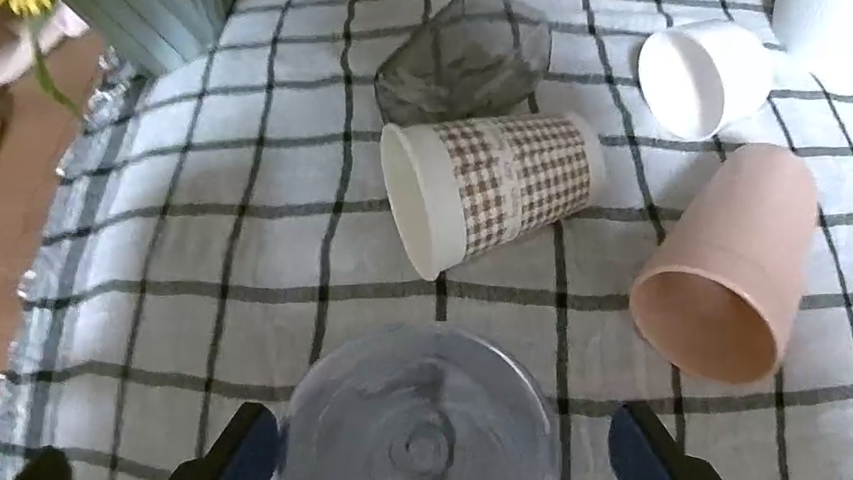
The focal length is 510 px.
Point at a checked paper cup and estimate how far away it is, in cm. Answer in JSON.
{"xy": [469, 187], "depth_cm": 20.3}
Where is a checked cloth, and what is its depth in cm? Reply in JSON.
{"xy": [221, 239], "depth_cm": 27.9}
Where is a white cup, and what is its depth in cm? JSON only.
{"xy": [708, 75], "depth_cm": 23.4}
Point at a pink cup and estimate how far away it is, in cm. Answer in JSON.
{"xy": [717, 268], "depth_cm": 16.9}
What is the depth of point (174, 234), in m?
0.284
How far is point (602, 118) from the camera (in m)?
0.290
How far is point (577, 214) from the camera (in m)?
0.263
